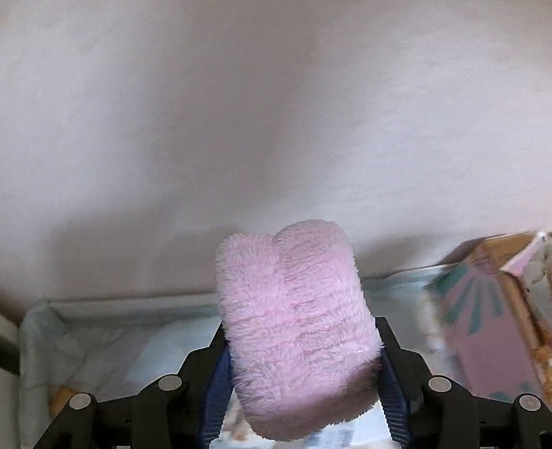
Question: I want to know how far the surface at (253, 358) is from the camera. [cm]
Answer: approx. 9.3 centimeters

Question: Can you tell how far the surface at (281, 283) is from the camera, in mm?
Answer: approx. 106 millimeters

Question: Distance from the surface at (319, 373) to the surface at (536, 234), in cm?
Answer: approx. 38.6 centimeters

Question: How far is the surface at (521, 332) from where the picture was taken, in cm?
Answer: approx. 21.4 centimeters

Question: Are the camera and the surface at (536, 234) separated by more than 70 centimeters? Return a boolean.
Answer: false

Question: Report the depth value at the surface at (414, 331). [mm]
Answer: approx. 292 millimeters

